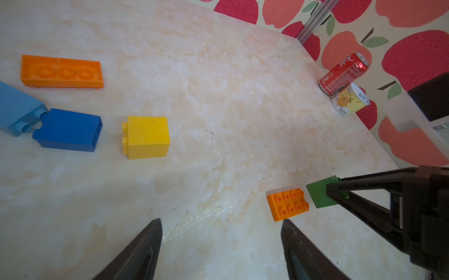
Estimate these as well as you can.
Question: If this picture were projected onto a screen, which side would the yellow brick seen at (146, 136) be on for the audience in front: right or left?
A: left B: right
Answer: A

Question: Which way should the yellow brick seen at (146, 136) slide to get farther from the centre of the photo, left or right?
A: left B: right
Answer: A

